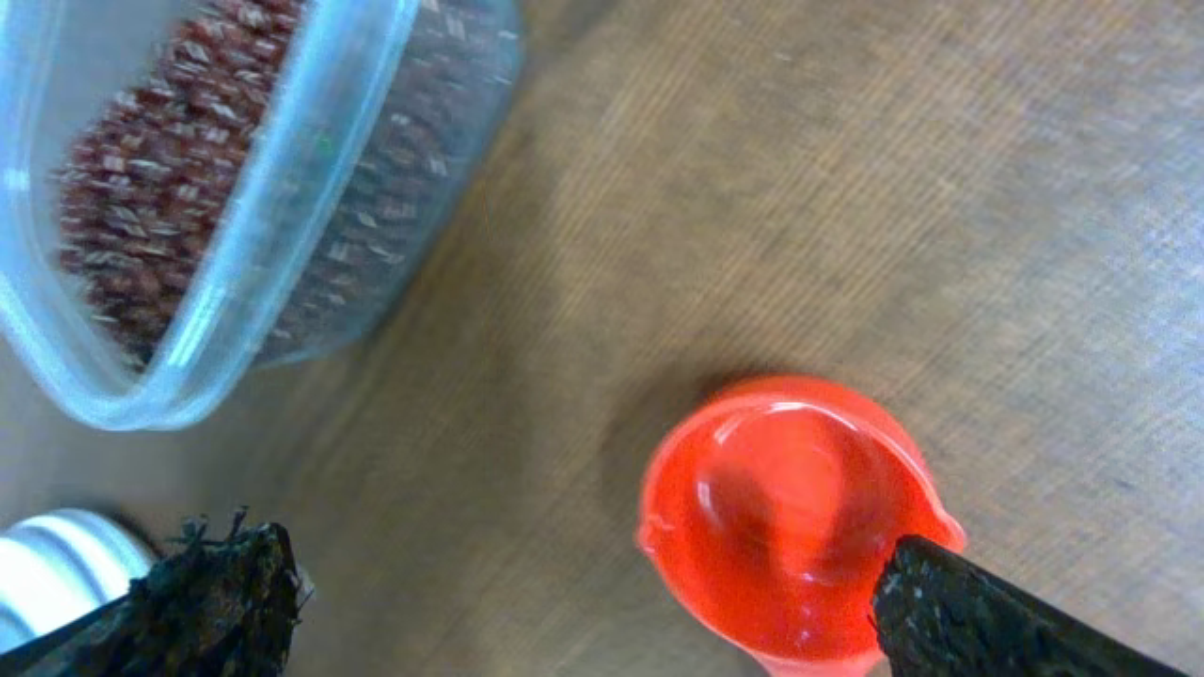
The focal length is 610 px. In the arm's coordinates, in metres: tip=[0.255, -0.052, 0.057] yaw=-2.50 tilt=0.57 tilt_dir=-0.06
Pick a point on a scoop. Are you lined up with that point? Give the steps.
Scoop: pixel (787, 480)
Spot straight below the gripper: (702, 469)
Offset right in the image ≈ 0.018 m
Offset up in the image ≈ -0.002 m
Image right, in the arm's axes = (cos(yaw), sin(yaw)) = (cos(-2.50), sin(-2.50)) = (-0.801, -0.598)
Image up, in the arm's axes = (-sin(yaw), cos(yaw)) = (0.598, -0.801)
Move = offset right × image right + offset up × image up = 0.018 × (-0.801, -0.598) + (-0.002) × (0.598, -0.801) = (-0.016, -0.009) m
Target = tip + move = (0.255, -0.052) + (-0.016, -0.009) = (0.239, -0.061) m
Distance to move = √((-0.016)² + (-0.009)²) = 0.018 m
Lined up (within 0.02 m)? 0.018 < 0.02, so yes
